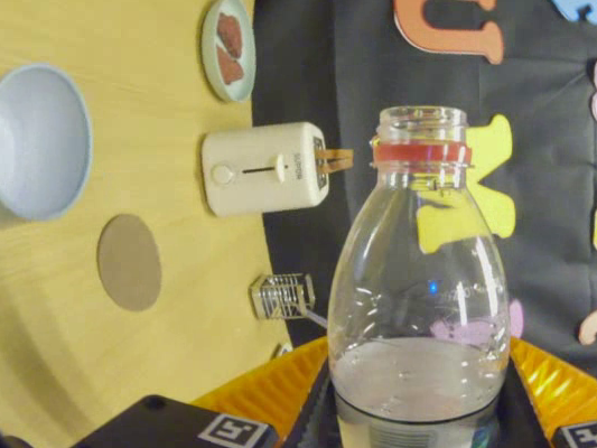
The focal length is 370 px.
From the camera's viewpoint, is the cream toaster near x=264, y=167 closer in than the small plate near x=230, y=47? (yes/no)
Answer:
yes
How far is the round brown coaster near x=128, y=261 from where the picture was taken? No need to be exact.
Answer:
approximately 32cm
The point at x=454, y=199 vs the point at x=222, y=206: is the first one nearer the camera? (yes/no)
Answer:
yes
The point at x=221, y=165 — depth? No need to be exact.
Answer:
approximately 46cm
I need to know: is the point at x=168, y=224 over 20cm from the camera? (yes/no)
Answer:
yes
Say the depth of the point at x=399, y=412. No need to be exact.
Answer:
approximately 10cm
